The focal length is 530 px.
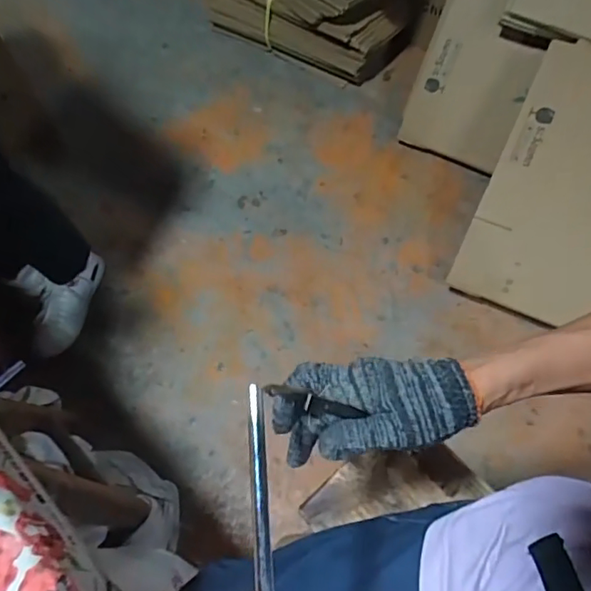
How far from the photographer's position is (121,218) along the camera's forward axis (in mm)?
1456

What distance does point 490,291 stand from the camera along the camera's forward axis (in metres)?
1.248

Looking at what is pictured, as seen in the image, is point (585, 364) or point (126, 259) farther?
point (126, 259)

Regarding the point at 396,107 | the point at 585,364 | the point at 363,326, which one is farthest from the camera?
the point at 396,107

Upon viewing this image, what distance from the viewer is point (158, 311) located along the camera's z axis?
1287mm

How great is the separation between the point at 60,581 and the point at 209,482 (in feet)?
2.539

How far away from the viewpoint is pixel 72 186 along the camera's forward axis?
138.4 centimetres

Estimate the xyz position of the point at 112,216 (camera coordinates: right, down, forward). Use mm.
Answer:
(-511, -222, 1446)

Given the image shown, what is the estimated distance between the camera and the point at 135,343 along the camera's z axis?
4.123 ft

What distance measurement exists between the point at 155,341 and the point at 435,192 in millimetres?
873

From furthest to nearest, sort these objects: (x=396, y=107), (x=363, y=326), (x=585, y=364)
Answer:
(x=396, y=107)
(x=363, y=326)
(x=585, y=364)

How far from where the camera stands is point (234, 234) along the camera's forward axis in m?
1.409

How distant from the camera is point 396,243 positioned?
1419 mm

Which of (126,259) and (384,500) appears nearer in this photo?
(384,500)

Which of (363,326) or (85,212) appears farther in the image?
(85,212)

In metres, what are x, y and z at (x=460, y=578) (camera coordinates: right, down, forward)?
(0.137, 0.234, 0.454)

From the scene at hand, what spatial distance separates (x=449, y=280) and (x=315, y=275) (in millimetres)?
325

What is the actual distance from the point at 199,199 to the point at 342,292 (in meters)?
0.493

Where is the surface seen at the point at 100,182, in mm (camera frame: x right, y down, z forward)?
(-532, -307, 1402)

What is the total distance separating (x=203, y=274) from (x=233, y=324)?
160 millimetres

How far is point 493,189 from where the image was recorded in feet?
4.091

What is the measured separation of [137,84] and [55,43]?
0.326 metres

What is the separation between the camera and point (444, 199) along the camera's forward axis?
148.4 cm
